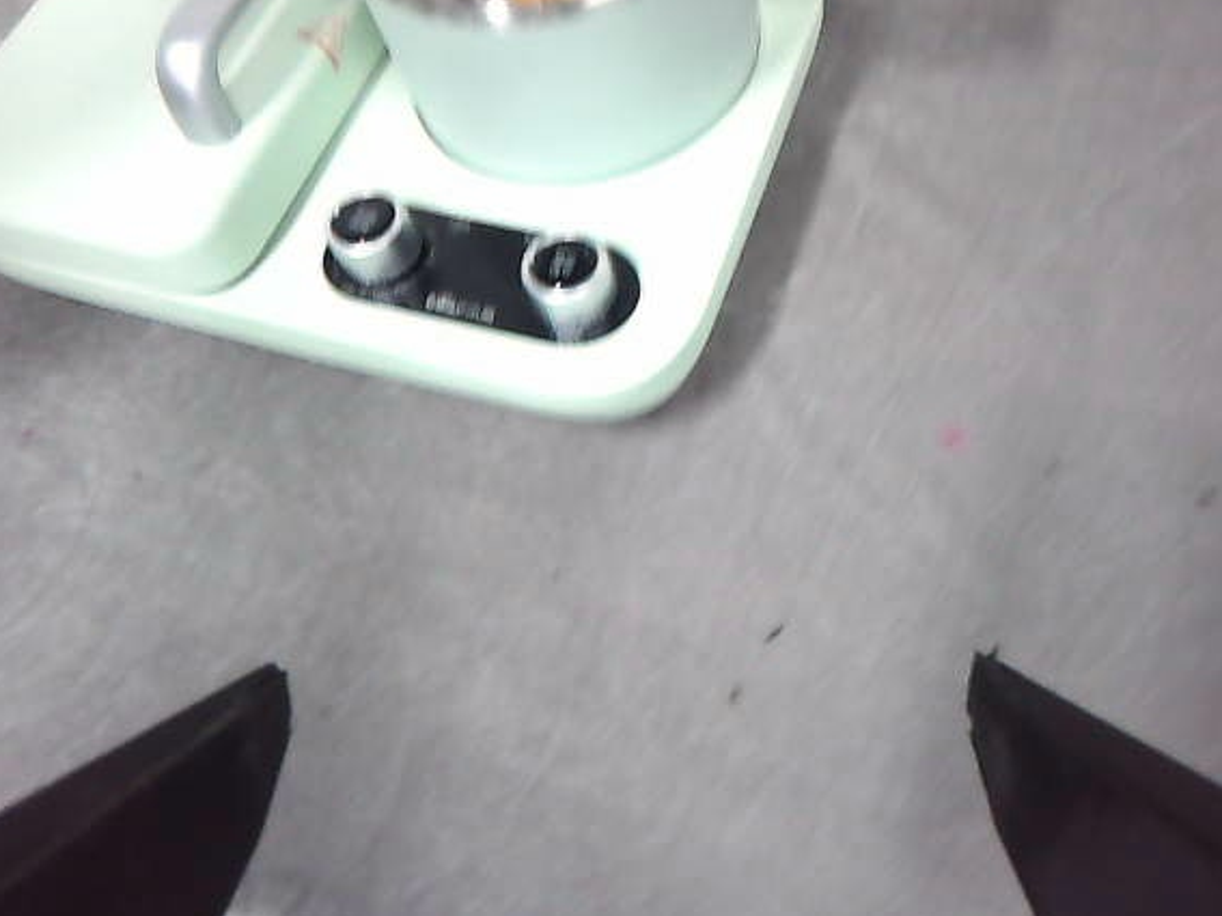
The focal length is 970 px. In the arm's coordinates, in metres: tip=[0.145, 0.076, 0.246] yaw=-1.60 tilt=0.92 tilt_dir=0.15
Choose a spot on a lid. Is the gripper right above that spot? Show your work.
Lid: pixel (63, 171)
Where the gripper would land: (777, 898)
Gap right in the image ≈ -0.263 m
Gap up in the image ≈ 0.263 m
Image right, in the arm's axes = (cos(yaw), sin(yaw)) = (cos(-1.60), sin(-1.60)) = (-0.029, -1.000)
Image up, in the arm's axes = (-sin(yaw), cos(yaw)) = (1.000, -0.029)
Move = gap right × image right + gap up × image up = -0.263 × (-0.029, -1.000) + 0.263 × (1.000, -0.029) = (0.271, 0.255) m
New position = tip + move = (0.145, 0.076) + (0.271, 0.255) = (0.416, 0.331) m
Length of the move = √(0.271² + 0.255²) = 0.372 m
Lined up (within 0.02 m)? 0.372 ≥ 0.02, so no
